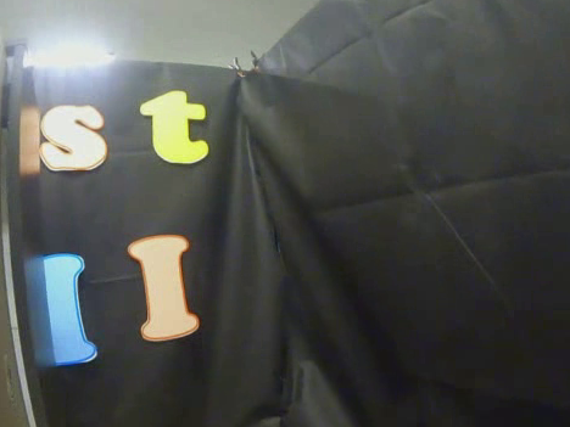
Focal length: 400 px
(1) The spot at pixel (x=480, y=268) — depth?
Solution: 51.5 cm.
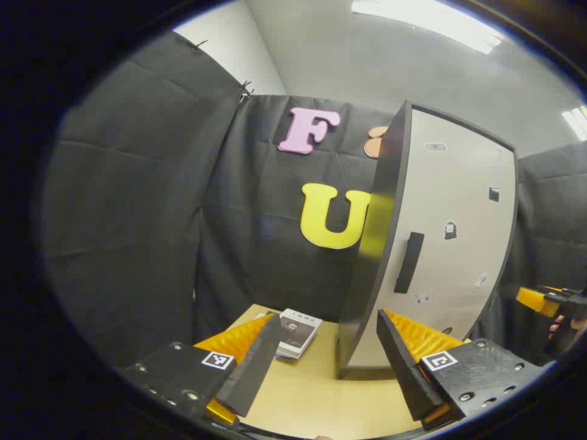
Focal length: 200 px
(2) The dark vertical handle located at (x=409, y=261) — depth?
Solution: 33.4 cm.
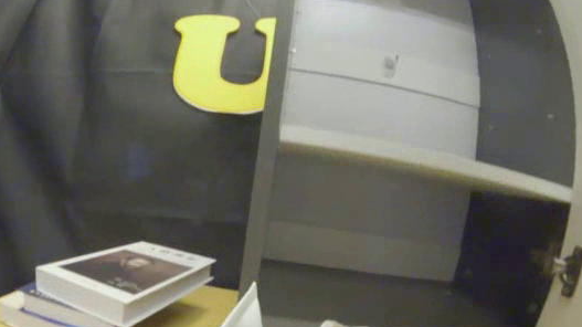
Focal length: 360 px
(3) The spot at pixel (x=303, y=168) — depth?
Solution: 60.4 cm.
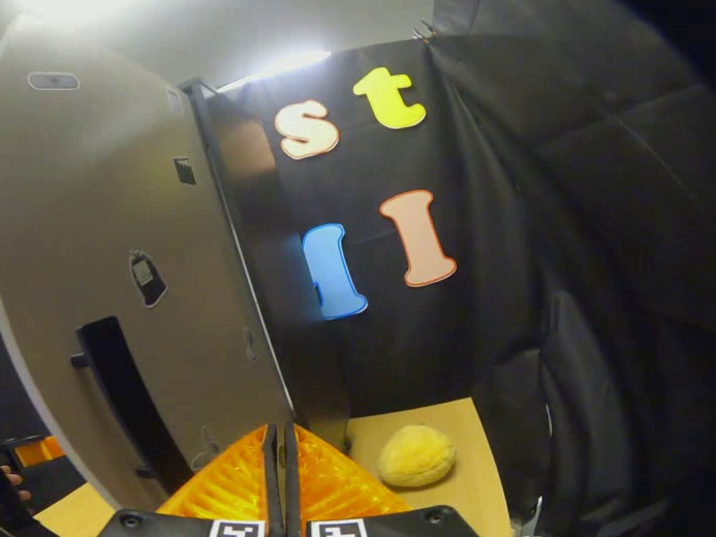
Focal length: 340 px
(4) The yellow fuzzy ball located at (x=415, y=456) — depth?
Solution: 48.9 cm.
